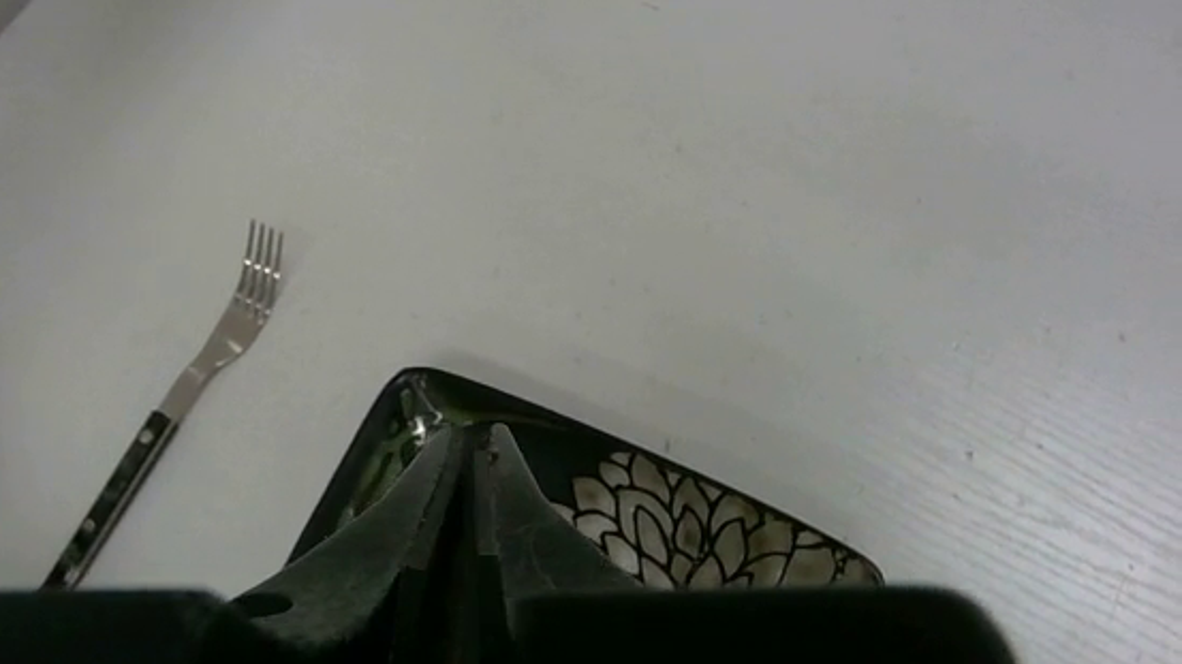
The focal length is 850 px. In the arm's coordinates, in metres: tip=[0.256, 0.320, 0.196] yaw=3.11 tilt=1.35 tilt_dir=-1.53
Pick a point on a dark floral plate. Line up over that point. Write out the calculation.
Dark floral plate: at (672, 526)
Where the gripper would land: (645, 602)
Error right in the image: about 0.014 m
Error up in the image: about 0.021 m
Image right, in the arm's axes = (cos(yaw), sin(yaw)) = (cos(3.11), sin(3.11)) = (-1.000, 0.032)
Image up, in the arm's axes = (-sin(yaw), cos(yaw)) = (-0.032, -1.000)
Move = error right * image right + error up * image up = 0.014 * (-1.000, 0.032) + 0.021 * (-0.032, -1.000) = (-0.015, -0.021) m
Target = tip + move = (0.256, 0.320) + (-0.015, -0.021) = (0.241, 0.299) m
Distance to move = sqrt((-0.015)^2 + (-0.021)^2) = 0.026 m
Lined up before the move (within 0.02 m)? 0.026 >= 0.02, so no
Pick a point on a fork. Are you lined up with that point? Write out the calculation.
Fork: at (238, 327)
Where the gripper would land: (645, 602)
Error right in the image: about -0.179 m
Error up in the image: about 0.135 m
Image right, in the arm's axes = (cos(yaw), sin(yaw)) = (cos(3.11), sin(3.11)) = (-1.000, 0.032)
Image up, in the arm's axes = (-sin(yaw), cos(yaw)) = (-0.032, -1.000)
Move = error right * image right + error up * image up = -0.179 * (-1.000, 0.032) + 0.135 * (-0.032, -1.000) = (0.175, -0.141) m
Target = tip + move = (0.256, 0.320) + (0.175, -0.141) = (0.431, 0.179) m
Distance to move = sqrt(0.175^2 + (-0.141)^2) = 0.225 m
Lined up (within 0.02 m)? 0.225 >= 0.02, so no
